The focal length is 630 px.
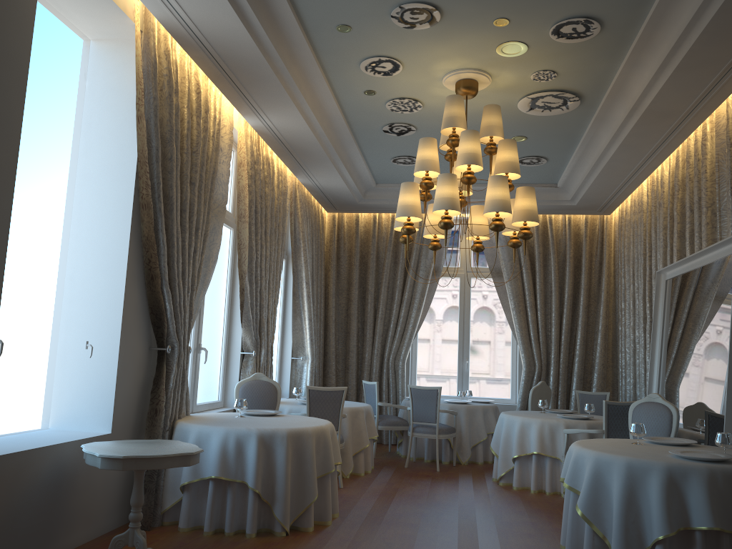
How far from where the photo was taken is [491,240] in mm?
11296

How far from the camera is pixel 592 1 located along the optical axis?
5.03m

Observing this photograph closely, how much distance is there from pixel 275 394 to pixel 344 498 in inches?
52.5

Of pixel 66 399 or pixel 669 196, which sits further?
pixel 669 196

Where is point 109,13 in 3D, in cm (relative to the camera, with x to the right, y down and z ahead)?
(-203, -207, 503)

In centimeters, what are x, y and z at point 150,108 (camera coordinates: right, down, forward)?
(-179, -138, 528)

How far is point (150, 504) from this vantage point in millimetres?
5100

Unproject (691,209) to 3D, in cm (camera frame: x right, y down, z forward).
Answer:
(374, -74, 727)

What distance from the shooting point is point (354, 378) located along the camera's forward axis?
36.2ft

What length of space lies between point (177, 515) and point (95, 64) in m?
3.89

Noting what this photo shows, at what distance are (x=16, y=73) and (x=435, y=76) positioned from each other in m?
3.94

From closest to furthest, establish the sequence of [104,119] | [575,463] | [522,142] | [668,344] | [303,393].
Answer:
[575,463] < [104,119] < [668,344] < [522,142] < [303,393]

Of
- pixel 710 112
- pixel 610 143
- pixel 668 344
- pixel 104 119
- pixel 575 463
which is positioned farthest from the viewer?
pixel 610 143

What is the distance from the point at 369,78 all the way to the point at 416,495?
175 inches

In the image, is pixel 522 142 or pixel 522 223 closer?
pixel 522 223

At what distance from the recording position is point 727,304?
562cm

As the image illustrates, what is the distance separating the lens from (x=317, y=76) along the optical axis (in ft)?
21.3

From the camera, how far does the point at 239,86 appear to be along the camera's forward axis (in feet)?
20.7

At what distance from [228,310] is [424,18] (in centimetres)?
421

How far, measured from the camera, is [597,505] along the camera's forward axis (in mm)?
4542

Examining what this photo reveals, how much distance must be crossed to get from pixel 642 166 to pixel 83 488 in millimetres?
7326

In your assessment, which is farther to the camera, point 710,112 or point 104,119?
point 710,112

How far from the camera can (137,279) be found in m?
5.31
